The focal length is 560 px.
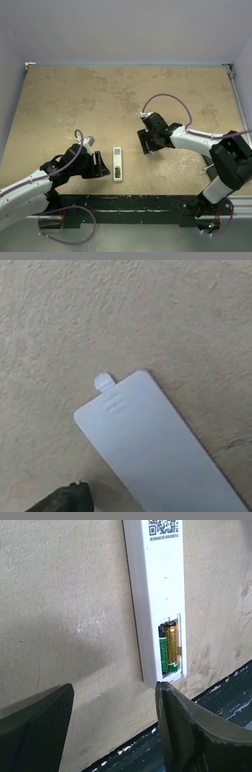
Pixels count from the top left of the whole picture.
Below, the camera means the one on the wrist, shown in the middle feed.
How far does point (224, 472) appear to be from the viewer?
0.492 feet

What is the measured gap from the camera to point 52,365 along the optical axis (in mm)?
148

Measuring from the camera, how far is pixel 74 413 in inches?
5.96

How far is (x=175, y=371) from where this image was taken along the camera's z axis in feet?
0.468

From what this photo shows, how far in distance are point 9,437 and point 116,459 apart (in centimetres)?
3.0

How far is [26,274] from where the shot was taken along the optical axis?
14.1cm

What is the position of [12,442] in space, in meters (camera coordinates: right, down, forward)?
(-0.030, 0.016, 0.159)

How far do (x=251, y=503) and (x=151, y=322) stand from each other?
5.7cm

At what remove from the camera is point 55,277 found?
140 mm

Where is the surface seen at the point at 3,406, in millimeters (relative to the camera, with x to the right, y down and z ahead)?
(-32, 6, 155)

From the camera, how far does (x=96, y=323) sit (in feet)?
0.467

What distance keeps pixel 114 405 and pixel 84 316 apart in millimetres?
24

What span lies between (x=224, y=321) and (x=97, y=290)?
32 mm

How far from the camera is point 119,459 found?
15.4 centimetres

